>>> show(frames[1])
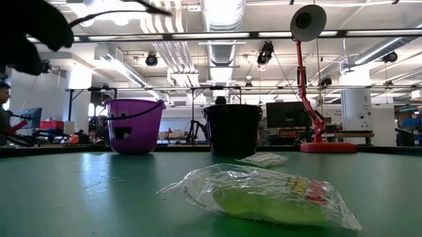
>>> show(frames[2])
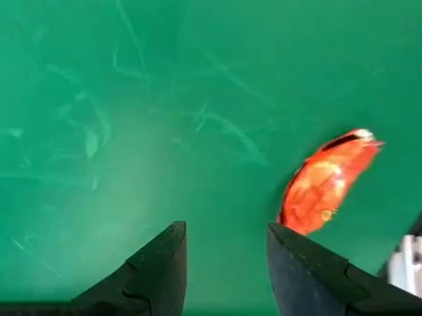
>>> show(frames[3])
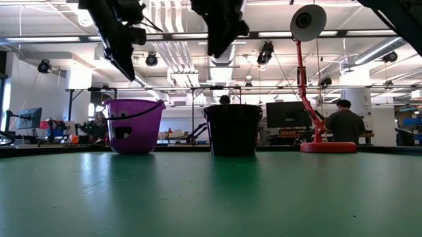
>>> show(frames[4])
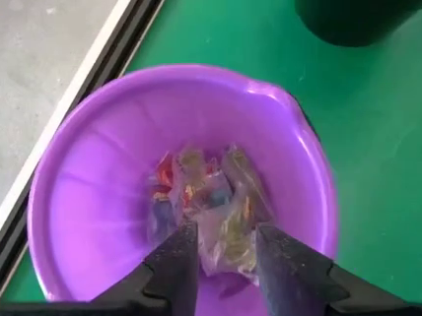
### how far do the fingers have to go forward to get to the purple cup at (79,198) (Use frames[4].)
9.5 cm

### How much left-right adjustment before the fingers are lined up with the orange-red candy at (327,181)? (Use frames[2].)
6.4 cm right

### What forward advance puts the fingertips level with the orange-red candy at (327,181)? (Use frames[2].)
7.9 cm

